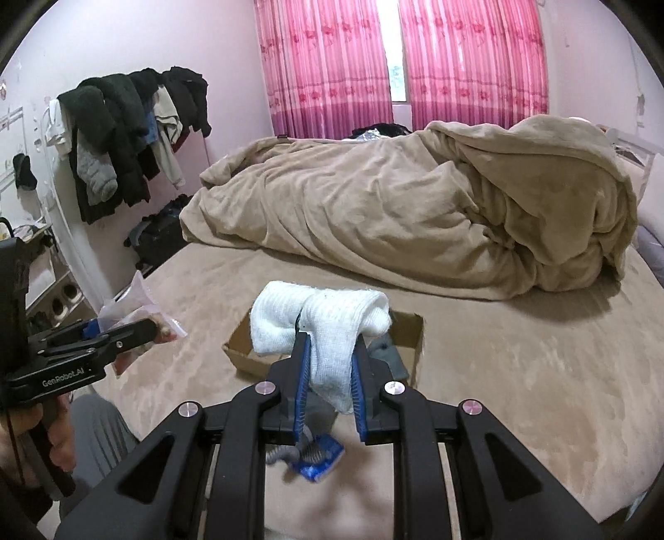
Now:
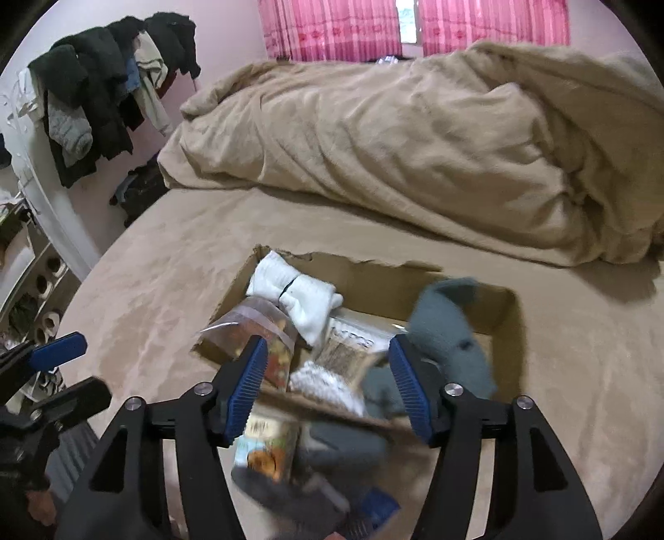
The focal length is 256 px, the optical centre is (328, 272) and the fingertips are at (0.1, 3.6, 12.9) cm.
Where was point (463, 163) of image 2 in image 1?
[400, 233]
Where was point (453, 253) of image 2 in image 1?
[396, 296]
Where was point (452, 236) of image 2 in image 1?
[397, 284]
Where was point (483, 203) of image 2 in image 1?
[417, 259]
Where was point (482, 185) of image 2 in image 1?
[414, 247]
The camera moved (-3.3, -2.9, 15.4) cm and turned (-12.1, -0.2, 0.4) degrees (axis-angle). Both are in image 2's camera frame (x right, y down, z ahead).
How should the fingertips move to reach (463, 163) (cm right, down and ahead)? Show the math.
Match in image 1: (400, 233)
Lens distortion: too large to triangulate
Depth: about 25.3 cm
Right of the camera: about 16.0 cm
Down from the camera: about -12.9 cm
From the fingertips = (right, down, depth) - fingertips = (16.0, -12.9, 25.3) - (0.1, 3.6, 12.9) = (15.9, -16.5, 12.4) cm
Would the fingertips close on that exact spot? no
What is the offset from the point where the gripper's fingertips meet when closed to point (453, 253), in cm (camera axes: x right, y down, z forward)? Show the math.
Match in image 1: (396, 296)
Lens distortion: too large to triangulate
Depth: about 30.3 cm
Right of the camera: about 16.2 cm
Down from the camera: about -2.4 cm
From the fingertips = (right, down, depth) - fingertips = (16.2, -2.4, 30.3) - (0.1, 3.6, 12.9) = (16.1, -6.0, 17.4) cm
Would the fingertips close on that exact spot? no
